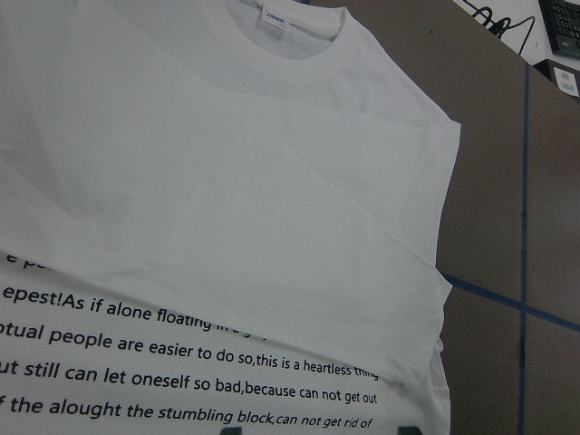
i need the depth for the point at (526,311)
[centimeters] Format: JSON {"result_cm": 55.6}
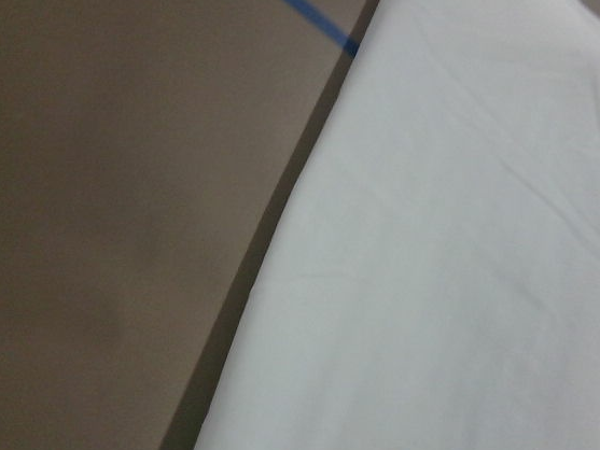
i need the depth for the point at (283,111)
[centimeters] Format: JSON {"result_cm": 25.6}
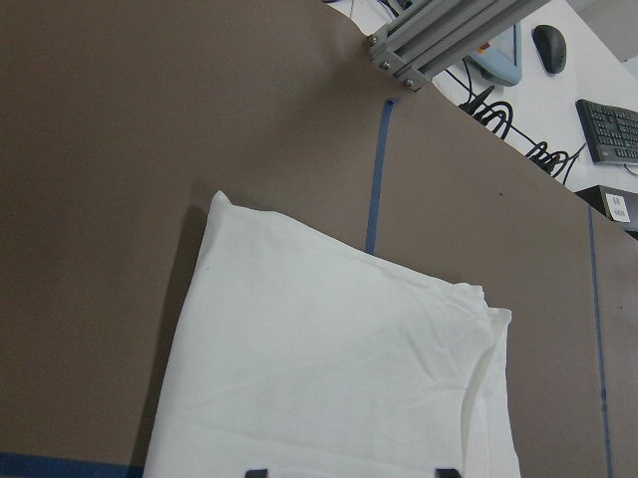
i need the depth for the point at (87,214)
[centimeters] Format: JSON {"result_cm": 26.6}
